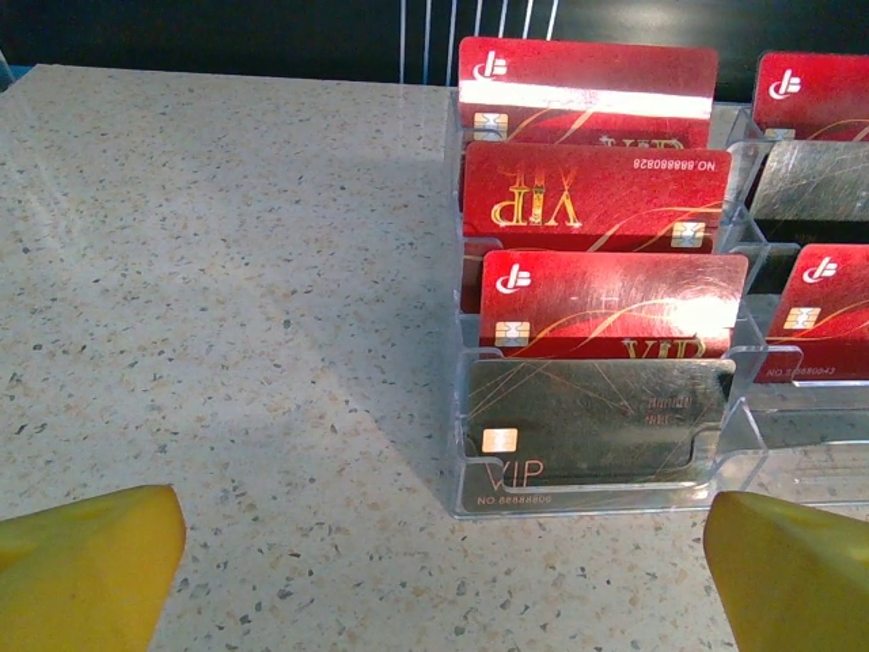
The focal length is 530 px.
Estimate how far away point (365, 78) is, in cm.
41.7
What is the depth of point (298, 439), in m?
0.193
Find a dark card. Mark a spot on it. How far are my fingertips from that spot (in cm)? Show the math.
Where the fingertips would meet: pixel (441, 519), depth ≈ 9.3 cm
Dark card: pixel (565, 421), depth ≈ 16.8 cm
Ahead = object depth - fingertip depth = 16.8 - 9.3 = 7.5 cm
Right of the fingertips ≈ 4.0 cm
Down from the fingertips ≈ -0.4 cm
Distance = sqrt(ahead^2 + right^2 + down^2) = sqrt(7.5^2 + 4.0^2 + (-0.4)^2) = 8.5 cm
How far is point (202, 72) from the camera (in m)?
0.411
